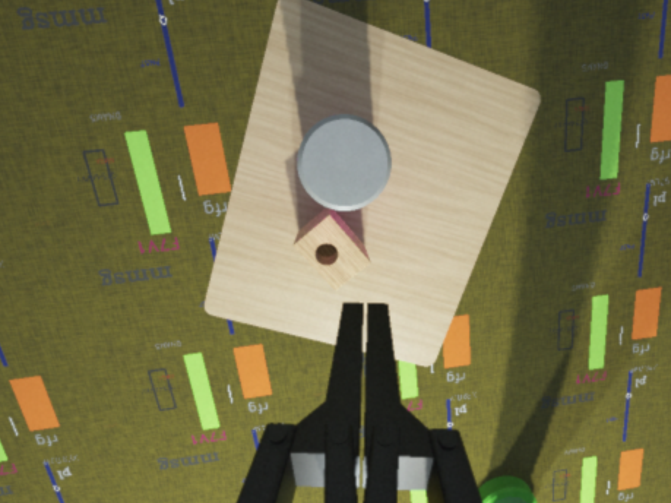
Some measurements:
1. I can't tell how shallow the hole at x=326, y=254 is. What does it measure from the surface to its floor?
about 1.2 in
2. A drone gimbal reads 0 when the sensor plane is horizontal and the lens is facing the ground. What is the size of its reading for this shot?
about 16°
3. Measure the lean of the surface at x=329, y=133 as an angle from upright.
about 90°
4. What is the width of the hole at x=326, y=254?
about 0.9 in
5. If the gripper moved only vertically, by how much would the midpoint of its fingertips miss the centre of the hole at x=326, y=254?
about 1.6 in
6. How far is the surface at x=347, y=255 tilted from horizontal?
about 1°
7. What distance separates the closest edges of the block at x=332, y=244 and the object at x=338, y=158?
about 0.5 in
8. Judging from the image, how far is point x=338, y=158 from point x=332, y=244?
about 4.8 in
